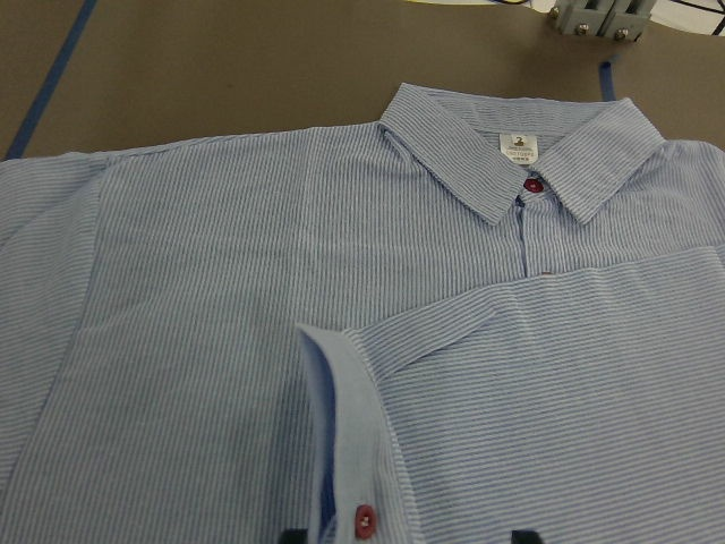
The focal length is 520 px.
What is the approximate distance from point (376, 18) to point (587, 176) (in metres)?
0.207

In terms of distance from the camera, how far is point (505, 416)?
261 mm

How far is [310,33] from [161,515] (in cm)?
33.9

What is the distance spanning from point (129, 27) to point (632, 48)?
391mm

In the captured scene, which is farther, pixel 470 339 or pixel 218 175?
pixel 218 175

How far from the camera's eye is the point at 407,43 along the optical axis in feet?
1.323

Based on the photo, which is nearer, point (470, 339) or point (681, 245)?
point (470, 339)

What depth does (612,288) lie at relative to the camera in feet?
1.008

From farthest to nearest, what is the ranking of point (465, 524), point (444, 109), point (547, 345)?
point (444, 109) → point (547, 345) → point (465, 524)

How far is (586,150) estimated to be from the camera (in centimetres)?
35.2

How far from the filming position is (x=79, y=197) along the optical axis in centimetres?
30.6

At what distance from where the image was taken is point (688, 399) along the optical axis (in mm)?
272

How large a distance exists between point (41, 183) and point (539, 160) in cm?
31.0

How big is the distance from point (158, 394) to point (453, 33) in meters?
0.339

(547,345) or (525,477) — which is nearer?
(525,477)

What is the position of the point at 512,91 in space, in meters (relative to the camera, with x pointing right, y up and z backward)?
(0.109, 0.132, -0.385)

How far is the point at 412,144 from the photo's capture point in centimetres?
34.3

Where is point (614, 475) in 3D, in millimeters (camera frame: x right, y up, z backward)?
(120, -98, -250)

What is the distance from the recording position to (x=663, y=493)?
0.247m

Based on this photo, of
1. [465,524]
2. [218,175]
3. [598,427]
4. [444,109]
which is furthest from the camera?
[444,109]

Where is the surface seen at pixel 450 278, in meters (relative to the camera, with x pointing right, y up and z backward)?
(0.050, -0.005, -0.301)

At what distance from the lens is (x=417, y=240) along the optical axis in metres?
0.313

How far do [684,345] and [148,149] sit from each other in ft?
1.104
